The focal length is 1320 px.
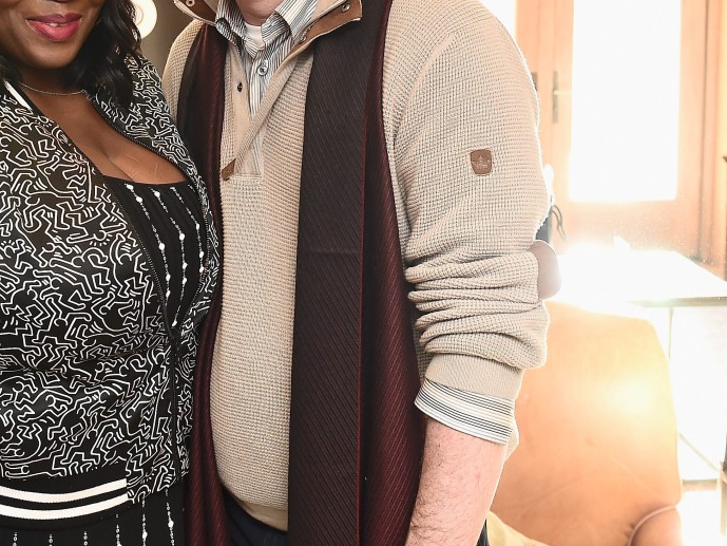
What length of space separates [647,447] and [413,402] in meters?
1.18

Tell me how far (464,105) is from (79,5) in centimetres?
46

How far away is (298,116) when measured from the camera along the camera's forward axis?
1.36 meters

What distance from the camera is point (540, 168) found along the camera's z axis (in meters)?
1.31

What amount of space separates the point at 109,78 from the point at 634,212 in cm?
585

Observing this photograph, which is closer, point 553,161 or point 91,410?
point 91,410

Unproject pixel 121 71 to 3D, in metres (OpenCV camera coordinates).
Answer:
(-0.28, -0.24, 1.53)

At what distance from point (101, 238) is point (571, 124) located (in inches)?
231

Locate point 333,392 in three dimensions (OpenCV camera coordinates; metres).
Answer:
(-0.03, 0.12, 1.32)

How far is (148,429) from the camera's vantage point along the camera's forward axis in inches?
56.0

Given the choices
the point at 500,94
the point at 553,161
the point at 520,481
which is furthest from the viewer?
the point at 553,161

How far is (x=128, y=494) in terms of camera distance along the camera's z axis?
1425mm

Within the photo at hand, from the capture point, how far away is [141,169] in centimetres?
146

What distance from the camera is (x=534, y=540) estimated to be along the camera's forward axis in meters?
2.38

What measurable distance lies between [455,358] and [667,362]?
1.26 meters

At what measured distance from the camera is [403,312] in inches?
52.4

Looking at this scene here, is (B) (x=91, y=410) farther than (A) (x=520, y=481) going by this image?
No

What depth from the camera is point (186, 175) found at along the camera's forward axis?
1482mm

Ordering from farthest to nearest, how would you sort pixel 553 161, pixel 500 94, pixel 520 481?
pixel 553 161 → pixel 520 481 → pixel 500 94

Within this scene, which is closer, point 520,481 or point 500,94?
point 500,94

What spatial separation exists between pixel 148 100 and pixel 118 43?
0.26 ft

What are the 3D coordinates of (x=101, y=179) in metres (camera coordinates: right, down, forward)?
(-0.28, -0.10, 1.38)

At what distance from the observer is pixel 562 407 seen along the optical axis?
2.41 meters
